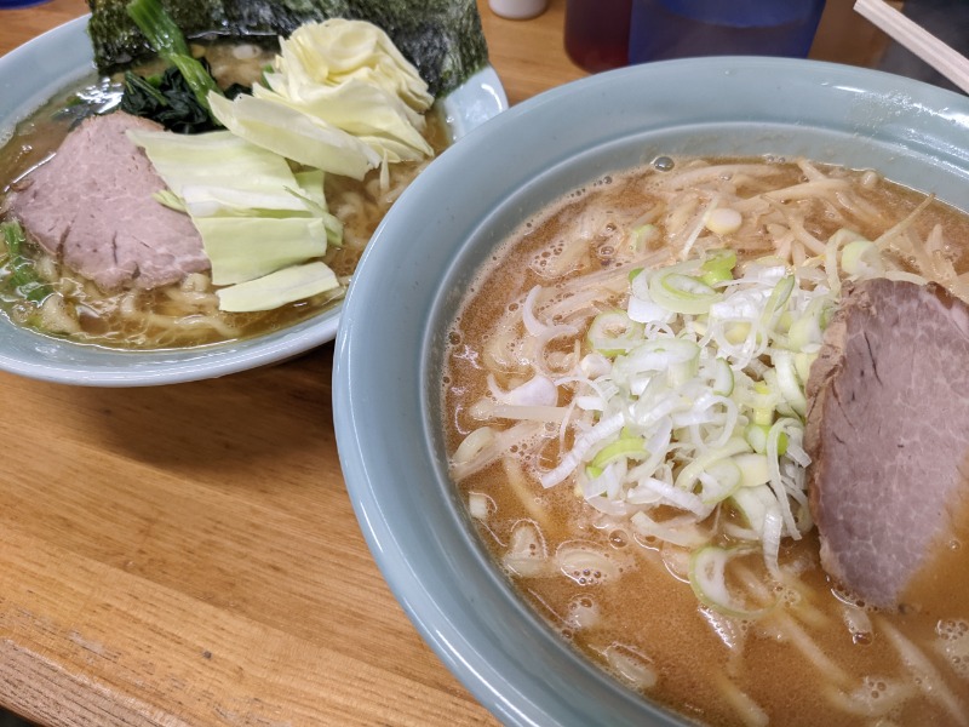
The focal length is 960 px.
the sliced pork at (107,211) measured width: 2.6 in.
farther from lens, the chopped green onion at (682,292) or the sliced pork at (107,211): The sliced pork.
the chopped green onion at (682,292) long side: 0.8 in.
